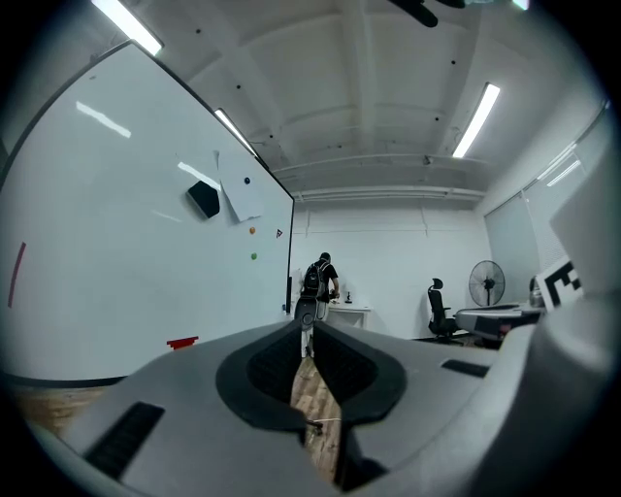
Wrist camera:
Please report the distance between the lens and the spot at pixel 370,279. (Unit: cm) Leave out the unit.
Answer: 266.4
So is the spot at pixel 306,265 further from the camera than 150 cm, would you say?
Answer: Yes
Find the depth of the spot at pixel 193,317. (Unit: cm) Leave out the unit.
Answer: 36.0
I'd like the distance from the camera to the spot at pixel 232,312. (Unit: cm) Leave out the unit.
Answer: 51.1
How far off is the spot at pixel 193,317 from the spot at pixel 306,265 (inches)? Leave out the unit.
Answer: 108.6
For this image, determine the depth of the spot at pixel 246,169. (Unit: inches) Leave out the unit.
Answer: 24.0
